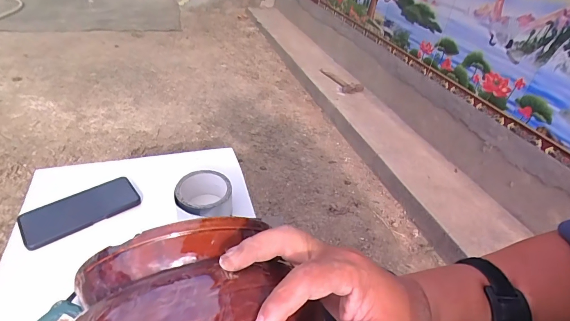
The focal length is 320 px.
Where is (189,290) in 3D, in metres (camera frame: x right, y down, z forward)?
(-0.063, 0.086, 0.213)

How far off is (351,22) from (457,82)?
2.442ft

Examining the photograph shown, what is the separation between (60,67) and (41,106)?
44.7 cm

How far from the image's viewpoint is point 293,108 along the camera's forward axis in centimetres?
161.1

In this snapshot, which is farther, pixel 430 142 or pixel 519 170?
pixel 430 142

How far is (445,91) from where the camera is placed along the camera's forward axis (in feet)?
3.90

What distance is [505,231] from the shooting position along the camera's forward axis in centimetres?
95.3

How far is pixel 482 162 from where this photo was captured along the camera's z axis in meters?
1.08

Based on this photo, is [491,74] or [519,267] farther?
[491,74]

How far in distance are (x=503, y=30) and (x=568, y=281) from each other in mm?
918

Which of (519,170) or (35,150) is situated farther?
(35,150)

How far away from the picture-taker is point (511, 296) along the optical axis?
26.8 cm

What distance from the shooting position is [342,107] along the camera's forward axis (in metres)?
1.55

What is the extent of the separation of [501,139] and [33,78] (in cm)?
205.2

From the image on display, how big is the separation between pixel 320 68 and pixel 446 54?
81.0 cm

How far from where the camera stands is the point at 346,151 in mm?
1356

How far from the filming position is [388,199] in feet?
3.78

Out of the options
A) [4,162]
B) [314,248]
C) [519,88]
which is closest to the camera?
[314,248]

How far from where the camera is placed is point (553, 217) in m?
0.91

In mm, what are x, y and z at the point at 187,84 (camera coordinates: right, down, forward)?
(-527, -410, 1749)

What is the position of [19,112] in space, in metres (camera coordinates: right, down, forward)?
(-1.124, -0.204, 1.372)

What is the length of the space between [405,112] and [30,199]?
127.9 cm

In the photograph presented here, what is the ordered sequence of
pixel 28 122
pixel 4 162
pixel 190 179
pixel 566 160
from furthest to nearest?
pixel 28 122 > pixel 4 162 > pixel 566 160 > pixel 190 179
